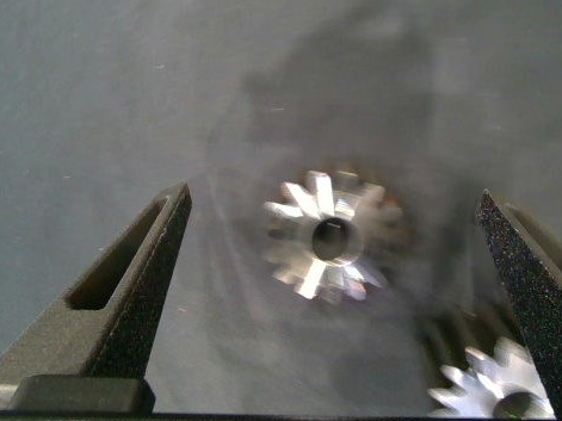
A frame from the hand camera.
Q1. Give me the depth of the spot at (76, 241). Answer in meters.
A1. About 0.159 m from the camera.

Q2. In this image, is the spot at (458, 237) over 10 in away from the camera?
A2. no

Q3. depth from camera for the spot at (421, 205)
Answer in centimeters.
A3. Around 13.8 cm.

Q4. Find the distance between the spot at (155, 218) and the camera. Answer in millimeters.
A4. 108 mm from the camera.

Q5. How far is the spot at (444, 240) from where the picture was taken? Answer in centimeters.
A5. Roughly 14.1 cm from the viewpoint.

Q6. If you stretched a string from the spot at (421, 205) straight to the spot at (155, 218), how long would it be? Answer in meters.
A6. 0.091 m or so.

